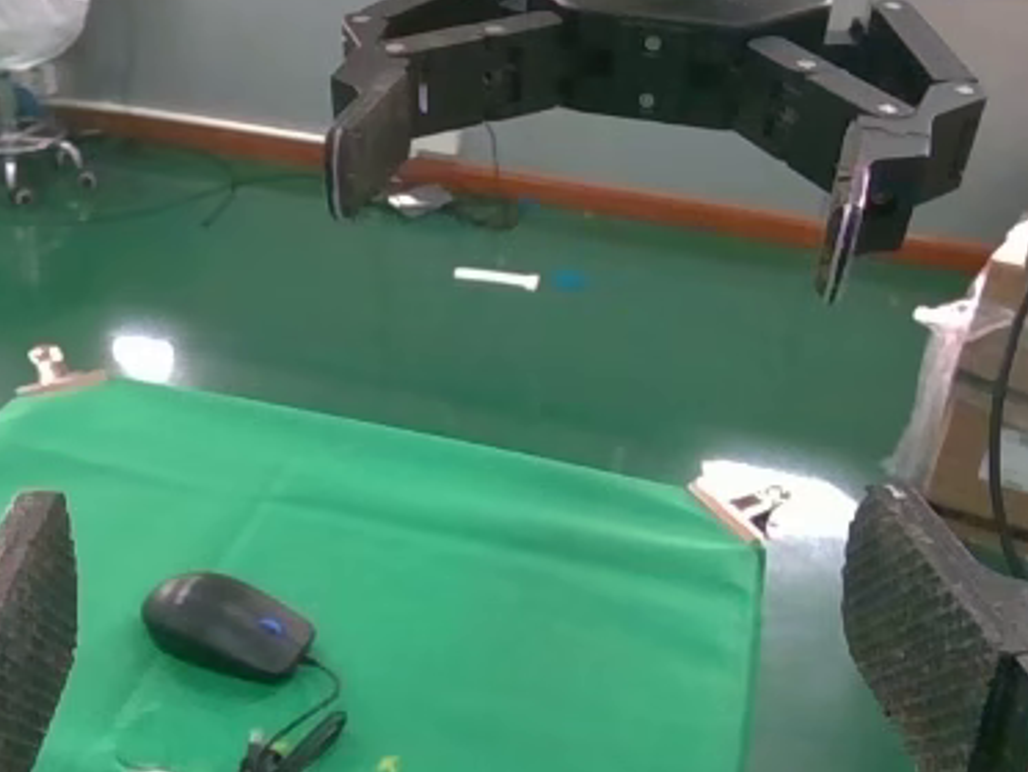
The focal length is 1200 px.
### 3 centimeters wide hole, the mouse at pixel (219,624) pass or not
No.

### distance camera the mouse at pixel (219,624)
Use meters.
Around 0.68 meters.

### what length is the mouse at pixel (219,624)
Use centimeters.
It's about 10 centimeters long.

